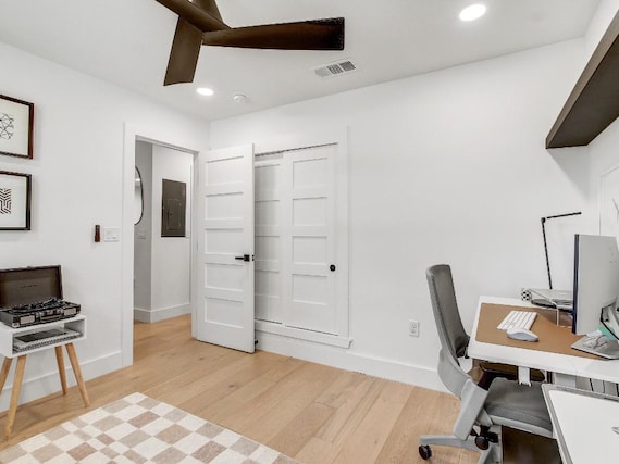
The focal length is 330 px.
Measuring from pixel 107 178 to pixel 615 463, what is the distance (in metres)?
3.37

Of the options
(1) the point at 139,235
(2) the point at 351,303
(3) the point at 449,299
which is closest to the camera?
(3) the point at 449,299

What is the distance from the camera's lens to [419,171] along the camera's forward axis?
268 centimetres

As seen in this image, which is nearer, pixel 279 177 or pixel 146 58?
pixel 146 58

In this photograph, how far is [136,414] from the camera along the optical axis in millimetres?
2225

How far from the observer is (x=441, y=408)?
229 cm

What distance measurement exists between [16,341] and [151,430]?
40.9 inches

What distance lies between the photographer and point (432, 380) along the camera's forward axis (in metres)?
2.56

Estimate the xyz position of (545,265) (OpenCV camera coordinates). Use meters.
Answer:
(1.62, 0.23, 2.25)

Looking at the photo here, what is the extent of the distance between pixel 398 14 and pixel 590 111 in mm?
1149

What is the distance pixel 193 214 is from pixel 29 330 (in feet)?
6.37

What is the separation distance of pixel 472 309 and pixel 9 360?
10.3 ft

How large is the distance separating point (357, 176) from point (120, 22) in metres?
1.98

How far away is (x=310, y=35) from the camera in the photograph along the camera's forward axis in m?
1.89

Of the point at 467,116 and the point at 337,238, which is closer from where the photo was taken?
the point at 467,116

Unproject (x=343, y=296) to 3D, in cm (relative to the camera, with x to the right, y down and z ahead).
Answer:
(30, 58, 297)

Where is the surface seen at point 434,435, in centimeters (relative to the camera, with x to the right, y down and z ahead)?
(69, 112, 182)

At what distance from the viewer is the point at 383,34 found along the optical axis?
7.04ft

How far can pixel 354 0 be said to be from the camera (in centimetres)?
183

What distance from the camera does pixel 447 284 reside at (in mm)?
1852

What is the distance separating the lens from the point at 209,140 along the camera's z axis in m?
3.87

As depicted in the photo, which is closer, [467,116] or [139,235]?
[467,116]

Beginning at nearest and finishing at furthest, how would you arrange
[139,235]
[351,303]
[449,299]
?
1. [449,299]
2. [351,303]
3. [139,235]
